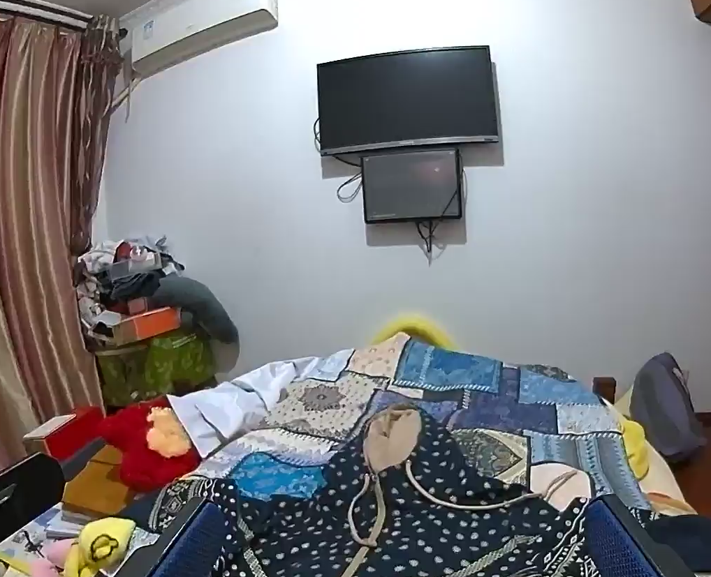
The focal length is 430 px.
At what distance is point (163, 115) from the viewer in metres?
2.07

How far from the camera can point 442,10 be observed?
5.400 feet

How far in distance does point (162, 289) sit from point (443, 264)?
4.082 feet

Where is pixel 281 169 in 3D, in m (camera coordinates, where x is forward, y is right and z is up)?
(1.934, -0.350, 0.564)

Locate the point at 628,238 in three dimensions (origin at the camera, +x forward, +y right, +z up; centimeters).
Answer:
(156.6, 114.6, 26.4)

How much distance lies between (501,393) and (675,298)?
125.4cm

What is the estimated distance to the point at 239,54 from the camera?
6.304 feet

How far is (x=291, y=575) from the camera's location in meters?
0.46

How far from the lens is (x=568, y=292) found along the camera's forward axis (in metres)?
1.67

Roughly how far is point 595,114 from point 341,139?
3.604 feet

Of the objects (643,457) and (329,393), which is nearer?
(643,457)

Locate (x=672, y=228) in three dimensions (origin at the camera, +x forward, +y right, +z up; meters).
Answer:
(1.497, 1.356, 0.336)

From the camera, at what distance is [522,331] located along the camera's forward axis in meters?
1.75

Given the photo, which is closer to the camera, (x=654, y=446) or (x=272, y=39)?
(x=654, y=446)

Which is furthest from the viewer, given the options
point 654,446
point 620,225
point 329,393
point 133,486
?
point 620,225

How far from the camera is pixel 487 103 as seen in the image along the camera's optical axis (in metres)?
1.60

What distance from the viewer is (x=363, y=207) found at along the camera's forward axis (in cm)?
186.3

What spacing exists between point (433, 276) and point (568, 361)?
70.8 cm

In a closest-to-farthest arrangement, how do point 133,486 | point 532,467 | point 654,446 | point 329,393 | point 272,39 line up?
point 532,467 → point 133,486 → point 329,393 → point 654,446 → point 272,39

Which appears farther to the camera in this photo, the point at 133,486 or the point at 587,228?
the point at 587,228

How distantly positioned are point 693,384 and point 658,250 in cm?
67.9

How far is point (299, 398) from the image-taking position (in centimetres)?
98.3

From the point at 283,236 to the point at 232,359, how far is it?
2.239 feet
